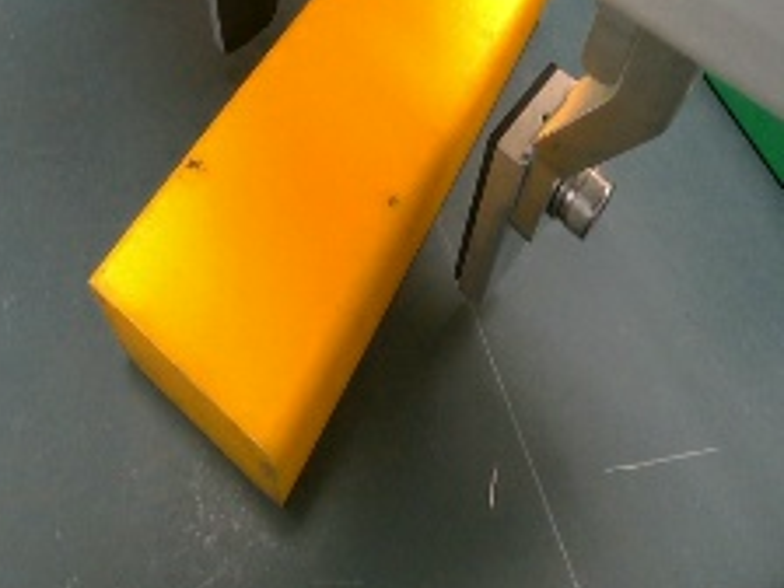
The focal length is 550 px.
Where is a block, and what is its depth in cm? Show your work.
Pixel: (253, 285)
Edge pixels: (214, 121), (425, 233)
Apparent span = √((425 - 214)² + (233 - 121)²) = 239 px
Actual span ≈ 5.3 cm
Distance from the camera = focal length · actual span / apparent span = 550 · 5.3 / 239 = 12.2 cm
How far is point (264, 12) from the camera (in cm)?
16.1
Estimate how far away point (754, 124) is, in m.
0.167
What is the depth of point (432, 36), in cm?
14.1
